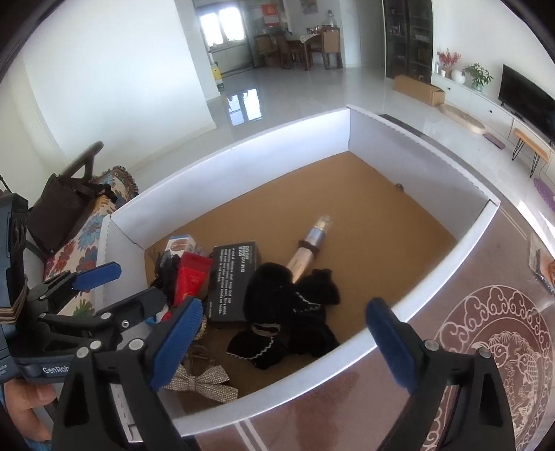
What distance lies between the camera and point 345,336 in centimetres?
20.1

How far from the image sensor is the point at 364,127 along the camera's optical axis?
1.077 feet

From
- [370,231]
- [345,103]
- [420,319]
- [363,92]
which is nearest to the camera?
[420,319]

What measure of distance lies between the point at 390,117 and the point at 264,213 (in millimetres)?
505

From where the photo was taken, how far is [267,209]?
1.106ft

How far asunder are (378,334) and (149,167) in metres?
2.063

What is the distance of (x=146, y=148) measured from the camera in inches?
61.42

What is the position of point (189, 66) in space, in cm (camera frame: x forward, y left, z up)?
(125.8, 68.9, 125.3)

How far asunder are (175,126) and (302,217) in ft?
5.824

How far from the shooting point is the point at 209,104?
2.616m

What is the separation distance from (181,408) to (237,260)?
0.195 meters

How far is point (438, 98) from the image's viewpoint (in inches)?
64.15

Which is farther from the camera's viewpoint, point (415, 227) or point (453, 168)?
point (415, 227)

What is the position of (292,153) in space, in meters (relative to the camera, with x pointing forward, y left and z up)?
(0.354, -0.025, 0.122)

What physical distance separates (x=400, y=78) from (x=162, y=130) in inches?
106.04

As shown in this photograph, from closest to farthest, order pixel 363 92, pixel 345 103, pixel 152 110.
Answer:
1. pixel 152 110
2. pixel 345 103
3. pixel 363 92

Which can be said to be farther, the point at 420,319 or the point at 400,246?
the point at 400,246

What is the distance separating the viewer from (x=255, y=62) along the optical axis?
12.718 ft

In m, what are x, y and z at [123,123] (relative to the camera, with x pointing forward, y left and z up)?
(1.283, 1.235, 0.842)

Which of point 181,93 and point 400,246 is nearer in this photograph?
point 400,246

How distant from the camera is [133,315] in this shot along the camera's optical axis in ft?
0.310

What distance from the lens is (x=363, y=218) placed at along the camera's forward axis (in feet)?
0.968

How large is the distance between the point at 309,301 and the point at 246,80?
416.1 cm
